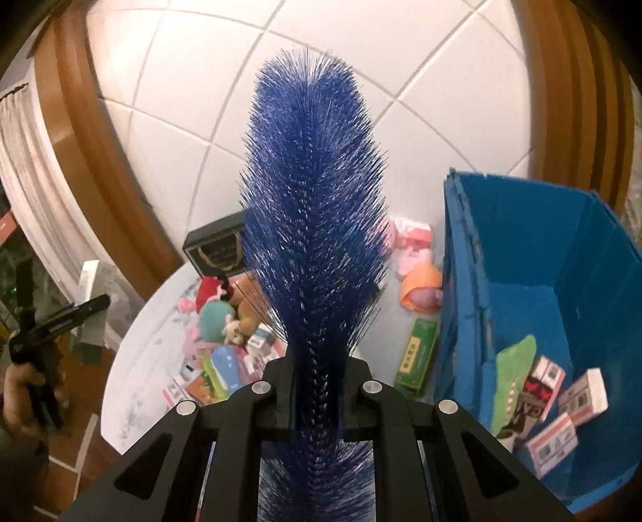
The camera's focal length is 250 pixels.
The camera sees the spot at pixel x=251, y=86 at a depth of 566 millimeters.
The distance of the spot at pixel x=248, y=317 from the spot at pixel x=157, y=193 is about 780 millimeters.
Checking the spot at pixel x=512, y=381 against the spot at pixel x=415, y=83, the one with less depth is the spot at pixel x=512, y=381.
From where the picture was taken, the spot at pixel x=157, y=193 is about 886 millimeters away.
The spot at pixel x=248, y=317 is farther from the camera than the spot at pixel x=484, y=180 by 142 millimeters.
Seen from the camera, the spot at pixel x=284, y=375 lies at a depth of 85 millimeters.
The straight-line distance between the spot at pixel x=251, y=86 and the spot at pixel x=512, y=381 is 932 millimeters.
